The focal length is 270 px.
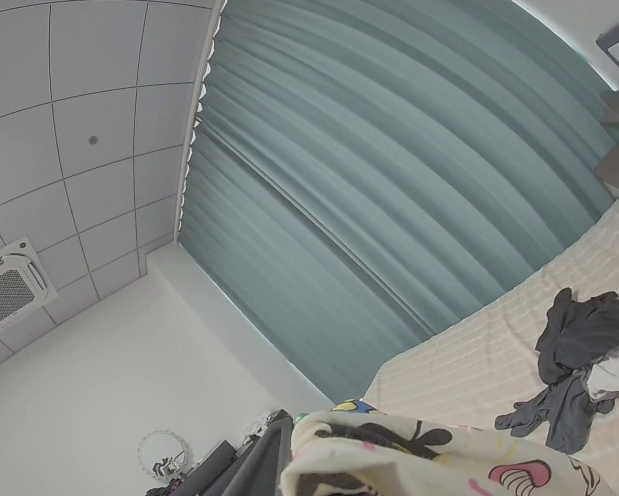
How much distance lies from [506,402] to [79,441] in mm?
3370

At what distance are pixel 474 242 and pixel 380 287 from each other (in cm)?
70.3

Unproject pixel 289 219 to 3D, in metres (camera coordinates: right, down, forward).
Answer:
(-0.154, -0.217, 2.098)

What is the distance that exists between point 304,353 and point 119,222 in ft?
7.653

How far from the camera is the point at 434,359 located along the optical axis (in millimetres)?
1212

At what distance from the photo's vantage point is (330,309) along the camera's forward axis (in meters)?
2.229

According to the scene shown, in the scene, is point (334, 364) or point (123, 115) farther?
point (334, 364)

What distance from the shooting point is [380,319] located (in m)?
1.957

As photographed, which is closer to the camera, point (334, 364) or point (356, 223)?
point (356, 223)

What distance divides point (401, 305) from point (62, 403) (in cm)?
339.0

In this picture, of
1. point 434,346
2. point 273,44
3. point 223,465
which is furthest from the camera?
point 223,465

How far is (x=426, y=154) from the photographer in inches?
54.04

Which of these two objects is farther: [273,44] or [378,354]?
[378,354]

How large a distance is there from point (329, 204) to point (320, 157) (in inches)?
12.61

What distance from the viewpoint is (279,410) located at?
101.51 inches

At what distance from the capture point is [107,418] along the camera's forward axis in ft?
6.459

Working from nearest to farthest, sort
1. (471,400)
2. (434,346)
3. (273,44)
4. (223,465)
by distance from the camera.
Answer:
(471,400), (434,346), (273,44), (223,465)

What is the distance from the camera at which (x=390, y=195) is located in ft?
5.166

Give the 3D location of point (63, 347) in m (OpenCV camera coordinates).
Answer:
(-2.744, 1.042, 2.167)

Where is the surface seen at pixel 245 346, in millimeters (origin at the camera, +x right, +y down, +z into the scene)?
(-703, 1085, 2826)

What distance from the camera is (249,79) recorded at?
1779 millimetres

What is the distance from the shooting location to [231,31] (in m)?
1.674

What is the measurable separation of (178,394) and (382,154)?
293.1 centimetres
